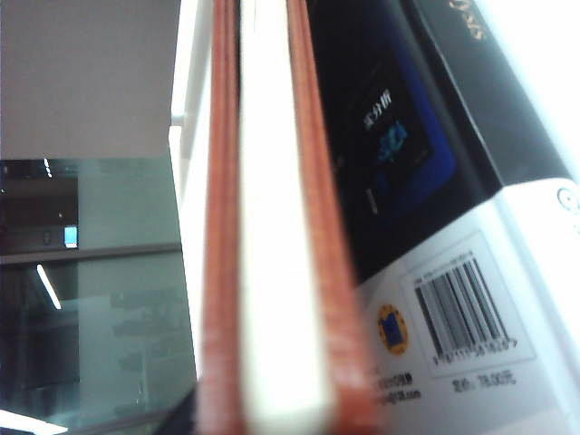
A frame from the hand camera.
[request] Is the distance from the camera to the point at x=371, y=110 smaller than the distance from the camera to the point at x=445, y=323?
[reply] No
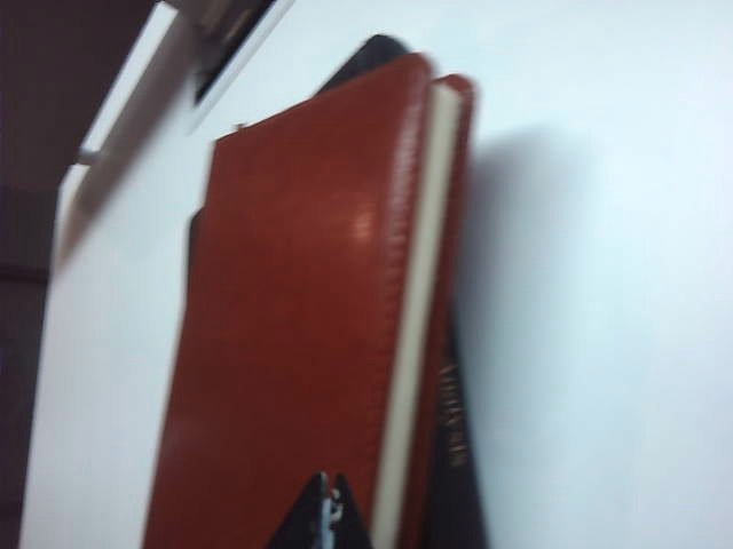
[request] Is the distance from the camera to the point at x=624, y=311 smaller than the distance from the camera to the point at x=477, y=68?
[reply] Yes
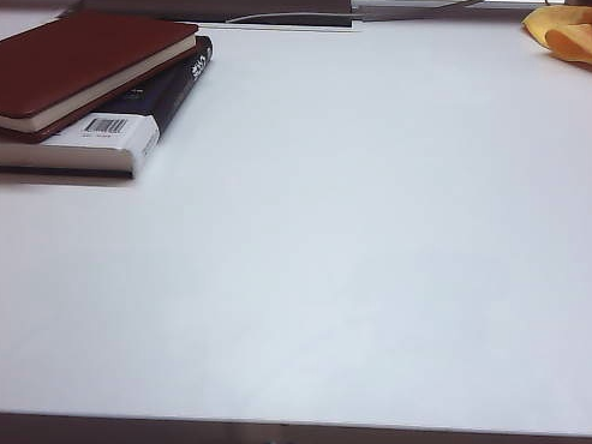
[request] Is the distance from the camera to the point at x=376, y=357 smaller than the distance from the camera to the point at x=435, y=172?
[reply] Yes
